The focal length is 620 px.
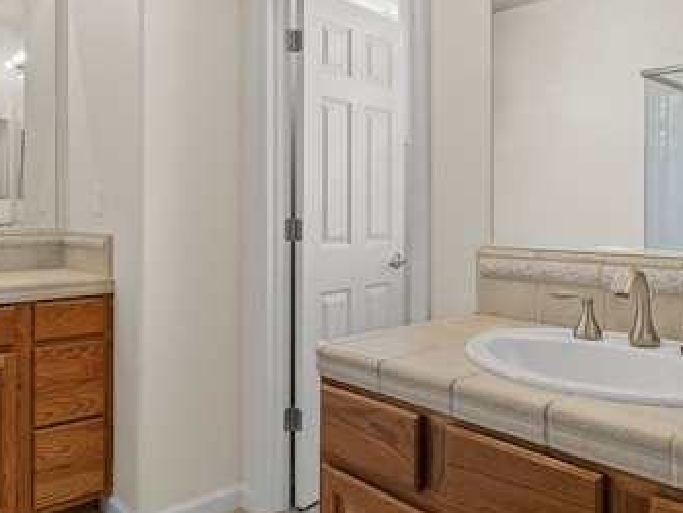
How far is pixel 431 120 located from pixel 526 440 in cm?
100

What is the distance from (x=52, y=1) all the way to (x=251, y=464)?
2170mm

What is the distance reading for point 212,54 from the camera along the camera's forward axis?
2.37 metres

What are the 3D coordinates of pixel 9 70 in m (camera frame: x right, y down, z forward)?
(-1.44, -0.81, 2.63)

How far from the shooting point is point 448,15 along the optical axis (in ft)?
5.44

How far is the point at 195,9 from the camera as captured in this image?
231cm

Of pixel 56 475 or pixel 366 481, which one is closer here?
pixel 366 481

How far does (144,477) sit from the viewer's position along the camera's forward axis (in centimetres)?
227

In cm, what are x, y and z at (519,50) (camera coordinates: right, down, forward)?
(45, -52, 154)

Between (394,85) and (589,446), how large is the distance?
221 centimetres

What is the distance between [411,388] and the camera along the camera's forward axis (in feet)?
3.69

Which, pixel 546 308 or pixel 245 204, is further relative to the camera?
pixel 245 204

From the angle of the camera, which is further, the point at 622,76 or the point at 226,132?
the point at 226,132

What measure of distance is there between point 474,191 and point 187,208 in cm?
116

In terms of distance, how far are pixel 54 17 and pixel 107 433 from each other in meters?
1.81

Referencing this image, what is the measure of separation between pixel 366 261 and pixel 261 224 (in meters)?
0.55

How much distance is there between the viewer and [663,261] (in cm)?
133

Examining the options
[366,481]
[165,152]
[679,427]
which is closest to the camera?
[679,427]

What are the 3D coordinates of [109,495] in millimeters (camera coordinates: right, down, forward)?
(-879, 895, 2435)

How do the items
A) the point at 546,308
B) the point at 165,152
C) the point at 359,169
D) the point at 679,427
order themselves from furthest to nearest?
the point at 359,169, the point at 165,152, the point at 546,308, the point at 679,427

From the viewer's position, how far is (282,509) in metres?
2.50

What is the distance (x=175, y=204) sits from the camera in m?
2.29

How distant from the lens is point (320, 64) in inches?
96.0
